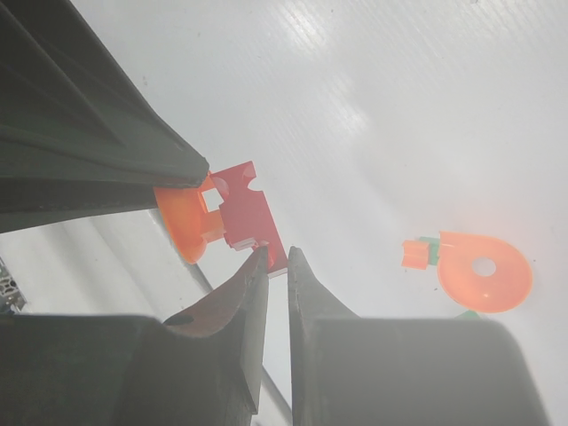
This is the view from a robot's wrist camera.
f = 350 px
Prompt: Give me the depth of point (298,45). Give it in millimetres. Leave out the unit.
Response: 243

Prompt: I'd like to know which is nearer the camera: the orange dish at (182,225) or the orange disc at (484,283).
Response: orange dish

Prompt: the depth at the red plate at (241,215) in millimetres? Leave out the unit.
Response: 144

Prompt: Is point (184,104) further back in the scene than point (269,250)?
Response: Yes

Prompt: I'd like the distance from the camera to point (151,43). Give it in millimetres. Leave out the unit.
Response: 317

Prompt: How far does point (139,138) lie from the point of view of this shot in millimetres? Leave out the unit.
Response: 115

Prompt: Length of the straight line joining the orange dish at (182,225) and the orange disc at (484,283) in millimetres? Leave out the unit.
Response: 171

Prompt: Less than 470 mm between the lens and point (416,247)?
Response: Yes

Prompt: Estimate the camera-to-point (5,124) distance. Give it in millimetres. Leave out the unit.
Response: 83

